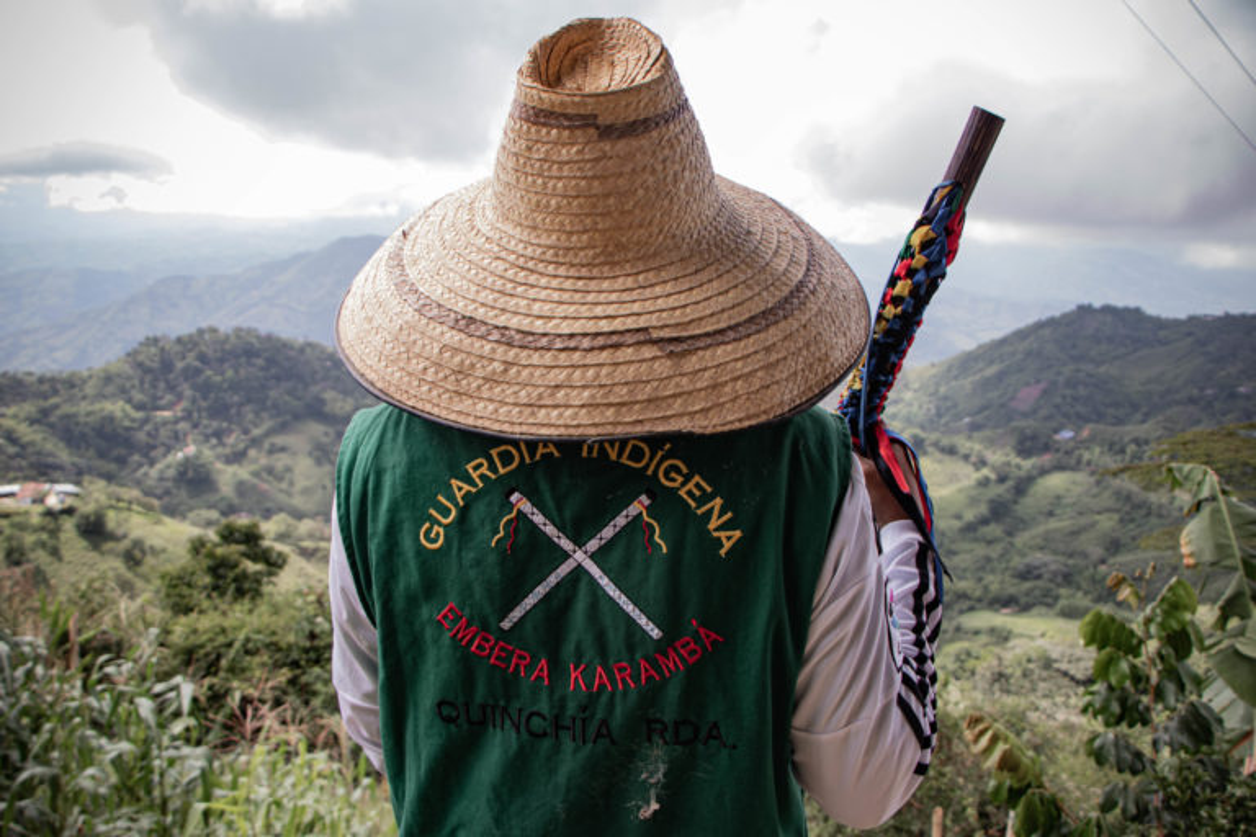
Prompt: Checking: how far is the hat crown from my camera right now? Roughly is fine. Answer in a sentence.
Response: The hat crown is at a depth of 726 millimeters.

Prompt: Measure how far the wide-brimmed straw hat located at x=605, y=270 and the hat crown located at x=602, y=149 are from each other. Roughly is fine. Answer in a sentence.
Response: The distance separating the wide-brimmed straw hat located at x=605, y=270 and the hat crown located at x=602, y=149 is roughly 100 millimeters.

Prompt: i need the depth for the wide-brimmed straw hat
Roughly is fine. Answer in a sentence.
Response: From the viewpoint of this photo, the wide-brimmed straw hat is 751 millimeters away.

Prompt: I'd like the distance from the camera to the shirt sleeve located at x=867, y=667. Roughly is fine. Answer in a sentence.
Response: The depth of the shirt sleeve located at x=867, y=667 is 759 millimeters.

